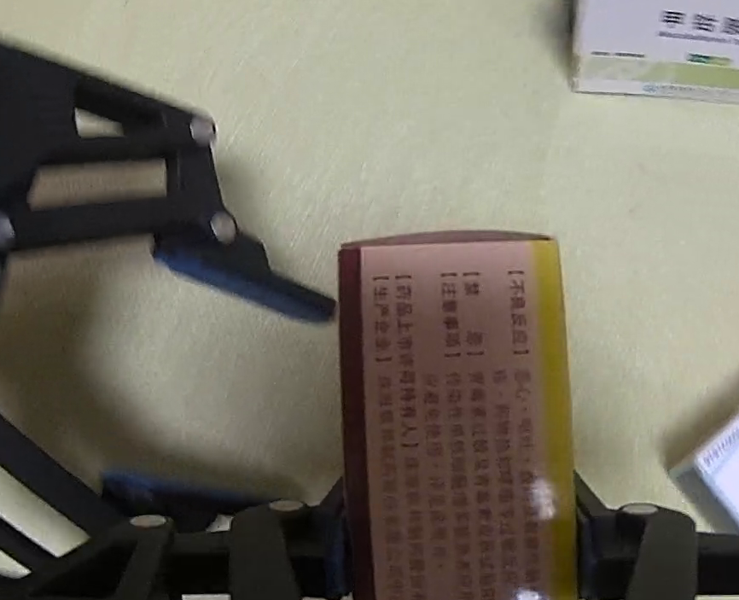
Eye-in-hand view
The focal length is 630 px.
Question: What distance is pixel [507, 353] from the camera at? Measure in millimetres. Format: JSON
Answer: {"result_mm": 107}

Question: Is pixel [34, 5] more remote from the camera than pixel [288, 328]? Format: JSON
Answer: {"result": true}

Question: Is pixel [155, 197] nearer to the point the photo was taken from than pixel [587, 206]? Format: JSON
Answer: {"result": true}

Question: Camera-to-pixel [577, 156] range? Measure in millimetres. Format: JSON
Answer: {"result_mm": 262}

